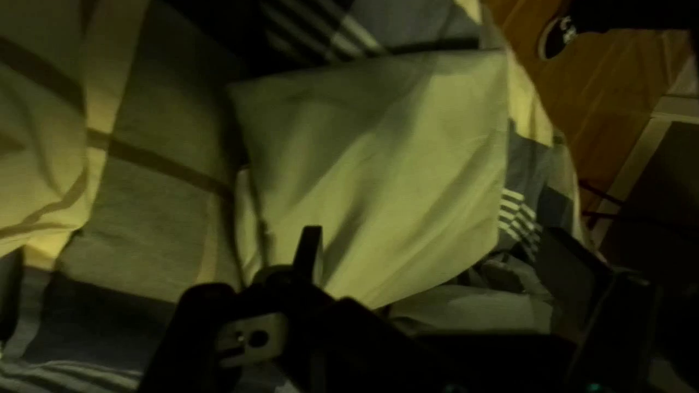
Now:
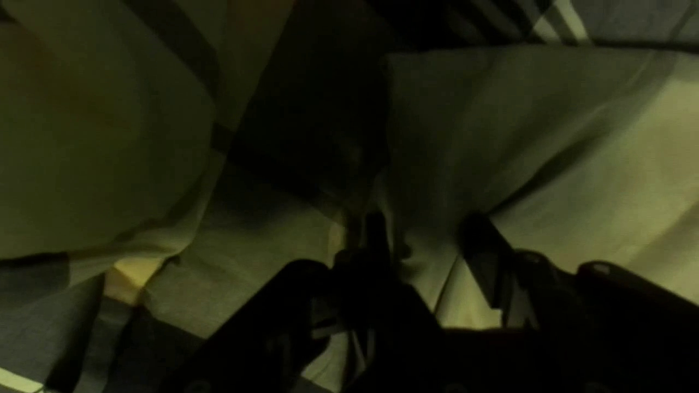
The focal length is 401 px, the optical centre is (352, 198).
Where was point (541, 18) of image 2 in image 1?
[337, 35]
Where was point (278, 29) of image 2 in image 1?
[134, 55]
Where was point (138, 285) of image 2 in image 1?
[53, 255]
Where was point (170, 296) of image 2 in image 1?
[80, 261]
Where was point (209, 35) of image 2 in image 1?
[75, 73]
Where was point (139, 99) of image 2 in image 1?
[29, 125]
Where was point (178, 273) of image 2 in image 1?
[84, 243]
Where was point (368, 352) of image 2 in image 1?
on the gripper
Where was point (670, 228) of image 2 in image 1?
[457, 171]
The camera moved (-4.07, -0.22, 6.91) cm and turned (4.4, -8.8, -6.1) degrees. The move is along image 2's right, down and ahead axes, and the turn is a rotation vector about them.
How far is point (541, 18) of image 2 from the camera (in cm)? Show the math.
In image 1: (337, 35)
Lens distortion: small
With the camera's turn undone = (337, 35) rotated by (-4.4, 8.8, 6.1) degrees = (414, 71)
Shift in x = 414 - 541 = -127 px
Pixels from centre = 414 - 352 = 62 px
Depth = (focal length * move right - pixels from centre * move ahead) / shift = (401 * (-4.07) - 62 * 6.91) / (-127) = (-1632.07 - 428.42) / (-127) = -2060.49 / (-127) = 16.2 cm
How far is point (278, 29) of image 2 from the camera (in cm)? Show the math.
In image 1: (134, 55)
Lens distortion: small
With the camera's turn undone = (134, 55) rotated by (-4.4, 8.8, 6.1) degrees = (225, 80)
Shift in x = 225 - 278 = -53 px
Pixels from centre = 225 - 352 = -127 px
Depth = (focal length * move right - pixels from centre * move ahead) / shift = (401 * (-4.07) - (-127) * 6.91) / (-53) = (-1632.07 - (-877.57)) / (-53) = -754.5 / (-53) = 14.2 cm
